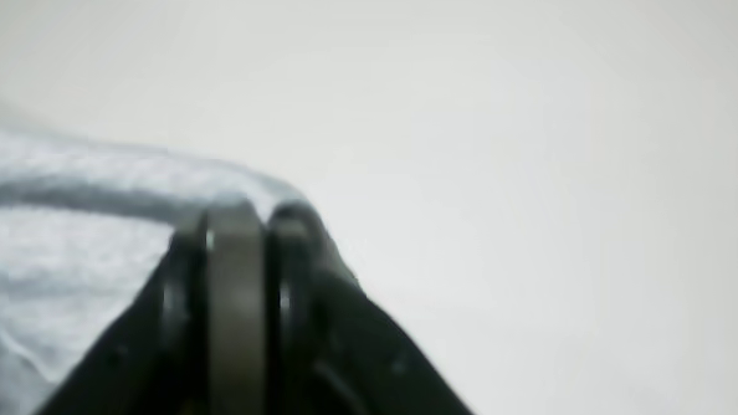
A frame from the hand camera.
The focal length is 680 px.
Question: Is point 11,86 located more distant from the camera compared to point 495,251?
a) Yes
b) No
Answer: a

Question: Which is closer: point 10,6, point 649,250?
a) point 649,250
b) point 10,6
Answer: a

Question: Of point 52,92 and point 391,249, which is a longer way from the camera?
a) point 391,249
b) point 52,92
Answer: b

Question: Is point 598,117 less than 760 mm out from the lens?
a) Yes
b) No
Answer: a

